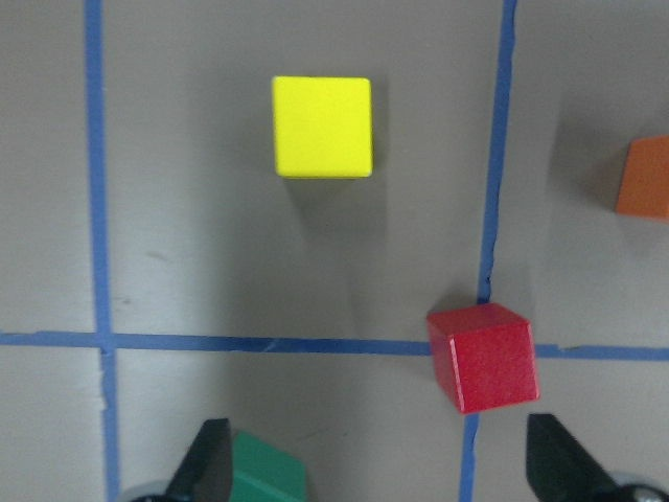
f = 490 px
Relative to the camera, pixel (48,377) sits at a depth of 31.4 centimeters.
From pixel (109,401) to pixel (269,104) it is 21.8 centimeters.
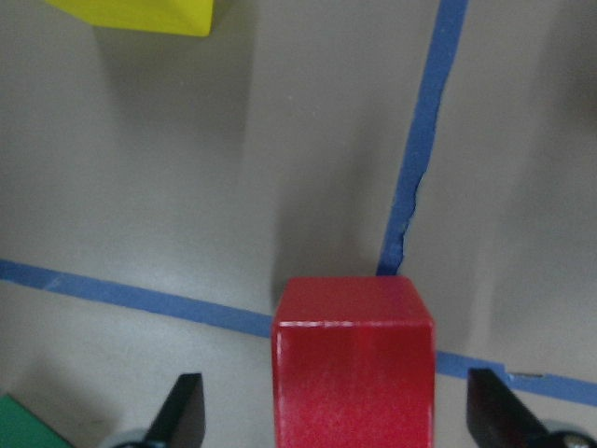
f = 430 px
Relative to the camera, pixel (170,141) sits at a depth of 17.5 centimeters.
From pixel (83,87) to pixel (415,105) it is 13.1 centimeters.
